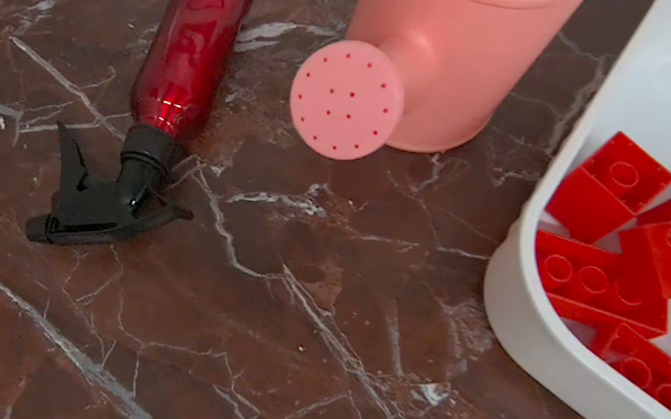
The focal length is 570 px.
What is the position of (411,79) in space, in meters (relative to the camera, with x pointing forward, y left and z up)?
(0.294, -0.031, 0.058)

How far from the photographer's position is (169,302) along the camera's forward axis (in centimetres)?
29.5

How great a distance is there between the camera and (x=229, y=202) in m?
0.326

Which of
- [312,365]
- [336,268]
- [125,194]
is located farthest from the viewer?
[336,268]

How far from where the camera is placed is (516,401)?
0.321 meters

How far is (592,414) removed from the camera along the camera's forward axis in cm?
30.5

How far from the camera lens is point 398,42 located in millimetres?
290

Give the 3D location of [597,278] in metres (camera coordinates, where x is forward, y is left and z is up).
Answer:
(0.332, -0.118, -0.031)

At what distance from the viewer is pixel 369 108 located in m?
0.226

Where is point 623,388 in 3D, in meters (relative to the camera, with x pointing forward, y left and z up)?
(0.264, -0.102, -0.064)

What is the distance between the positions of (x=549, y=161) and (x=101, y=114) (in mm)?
263

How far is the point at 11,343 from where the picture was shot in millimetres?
265

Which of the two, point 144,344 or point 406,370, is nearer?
point 144,344

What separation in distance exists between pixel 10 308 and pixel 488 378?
0.247 metres

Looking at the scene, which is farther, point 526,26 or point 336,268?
point 336,268

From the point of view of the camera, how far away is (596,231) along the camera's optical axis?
0.344m

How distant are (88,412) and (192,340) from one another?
2.46 inches

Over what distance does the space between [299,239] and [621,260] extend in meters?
0.151

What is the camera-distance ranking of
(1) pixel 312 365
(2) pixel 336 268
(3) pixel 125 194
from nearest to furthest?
(3) pixel 125 194, (1) pixel 312 365, (2) pixel 336 268

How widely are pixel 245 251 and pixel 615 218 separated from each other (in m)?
0.179

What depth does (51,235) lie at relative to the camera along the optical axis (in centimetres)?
27.4

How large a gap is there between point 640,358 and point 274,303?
0.557 ft
